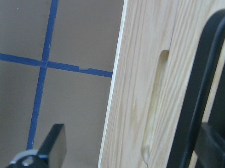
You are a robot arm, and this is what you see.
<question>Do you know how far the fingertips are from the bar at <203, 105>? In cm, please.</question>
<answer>About 5.9 centimeters.</answer>
